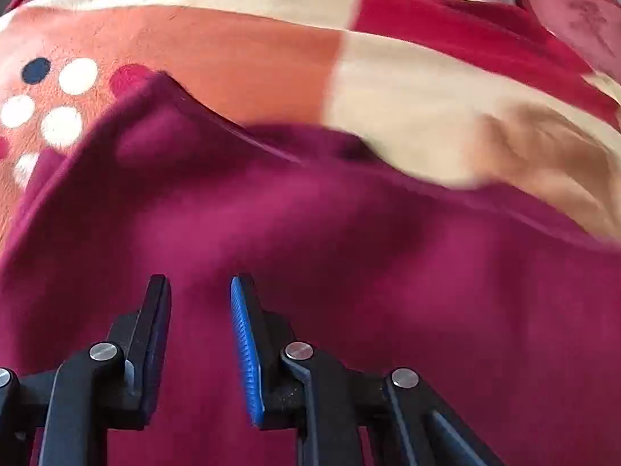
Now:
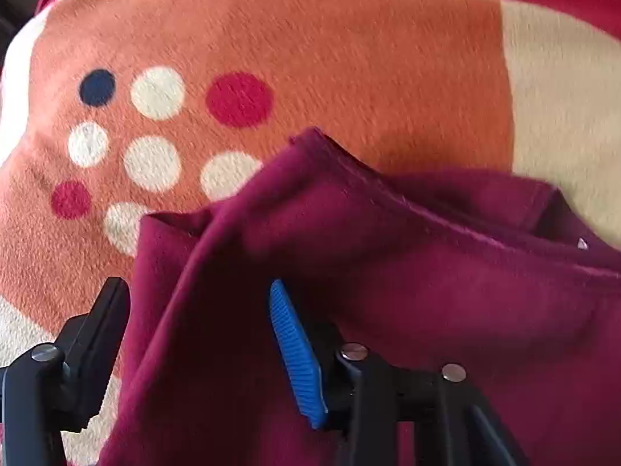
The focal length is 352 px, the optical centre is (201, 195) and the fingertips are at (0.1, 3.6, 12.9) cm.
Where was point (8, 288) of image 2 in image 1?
out of view
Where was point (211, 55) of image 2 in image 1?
[121, 53]
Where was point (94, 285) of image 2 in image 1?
out of view
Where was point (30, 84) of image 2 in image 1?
out of view
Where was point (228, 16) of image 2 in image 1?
[141, 30]
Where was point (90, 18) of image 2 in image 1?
[45, 22]
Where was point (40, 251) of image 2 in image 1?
out of view
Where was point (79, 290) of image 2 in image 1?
out of view
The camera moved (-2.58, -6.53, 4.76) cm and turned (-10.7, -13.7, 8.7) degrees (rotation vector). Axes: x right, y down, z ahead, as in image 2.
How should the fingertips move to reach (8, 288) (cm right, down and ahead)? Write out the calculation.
Match in image 1: out of view, so can't triangulate
Estimated depth ≈ 21.3 cm
Right of the camera ≈ -13.5 cm
Down from the camera ≈ 6.5 cm
From the fingertips = (right, down, depth) - fingertips = (-13.5, 6.5, 21.3) - (0.1, 3.6, 12.9) = (-13.6, 2.9, 8.4) cm
Would the fingertips close on that exact spot? no
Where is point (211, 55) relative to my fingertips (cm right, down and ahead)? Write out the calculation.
Match in image 1: (121, 53)
Lens distortion: too large to triangulate
Estimated depth ≈ 17.1 cm
Right of the camera ≈ 0.5 cm
Down from the camera ≈ -7.2 cm
From the fingertips = (right, down, depth) - fingertips = (0.5, -7.2, 17.1) - (0.1, 3.6, 12.9) = (0.4, -10.8, 4.2) cm
Would the fingertips close on that exact spot? no
